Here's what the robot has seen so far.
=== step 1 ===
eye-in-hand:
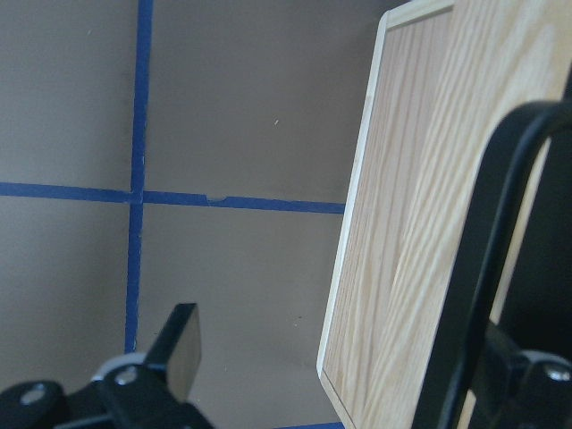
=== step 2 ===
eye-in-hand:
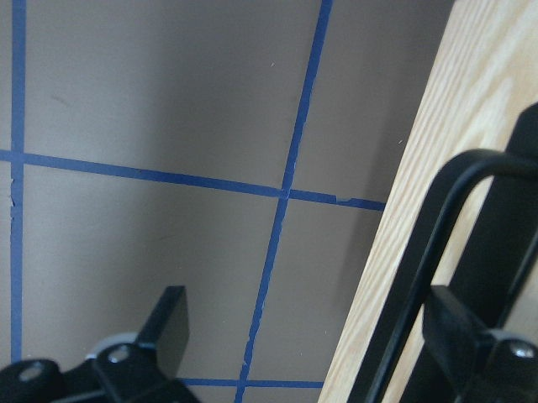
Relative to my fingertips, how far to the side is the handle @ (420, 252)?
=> 3.7 centimetres right, roughly.
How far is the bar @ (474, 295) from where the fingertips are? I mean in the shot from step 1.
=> Distance is 6.1 centimetres.
